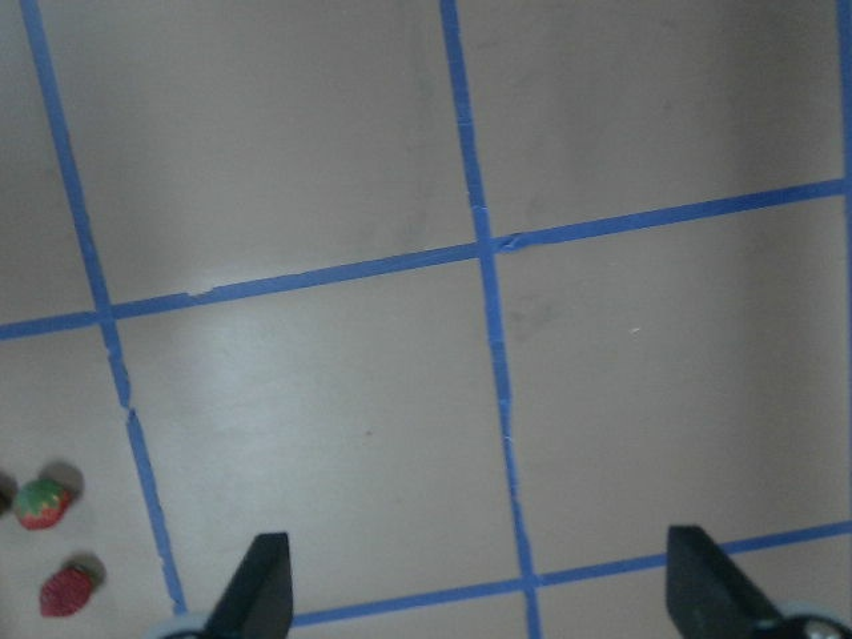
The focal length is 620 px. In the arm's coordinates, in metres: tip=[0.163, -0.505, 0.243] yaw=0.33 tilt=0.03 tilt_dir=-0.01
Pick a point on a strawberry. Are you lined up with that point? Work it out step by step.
Strawberry: at (40, 505)
Going straight down, the gripper lands at: (438, 366)
Offset right in the image ≈ -0.256 m
Offset up in the image ≈ -0.079 m
Image right, in the arm's axes = (cos(yaw), sin(yaw)) = (cos(0.33), sin(0.33)) = (0.946, 0.324)
Image up, in the arm's axes = (-sin(yaw), cos(yaw)) = (-0.324, 0.946)
Move = offset right · image right + offset up · image up = -0.256 · (0.946, 0.324) + (-0.079) · (-0.324, 0.946) = (-0.217, -0.158) m
Goal = tip + move = (0.163, -0.505) + (-0.217, -0.158) = (-0.054, -0.663) m
Distance to move = √((-0.217)² + (-0.158)²) = 0.268 m
Lined up (within 0.02 m)? 0.268 ≥ 0.02, so no
